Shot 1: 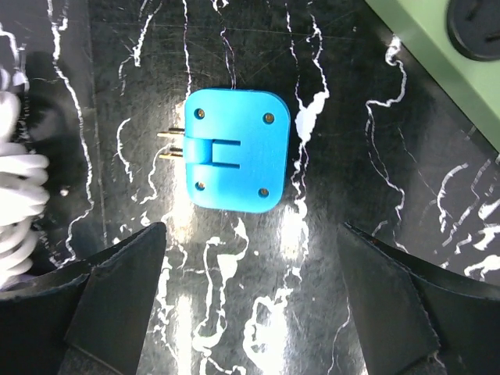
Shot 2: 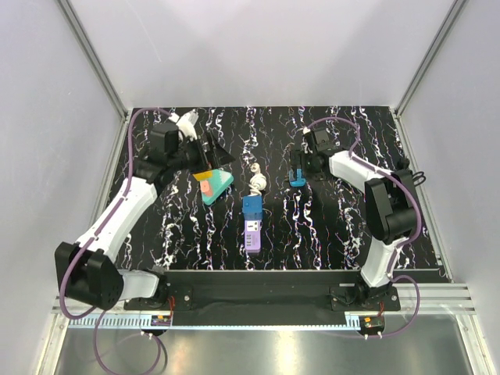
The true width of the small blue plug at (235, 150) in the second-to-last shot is 5.7 centimetres.
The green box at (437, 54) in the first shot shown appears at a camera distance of 12.6 centimetres.
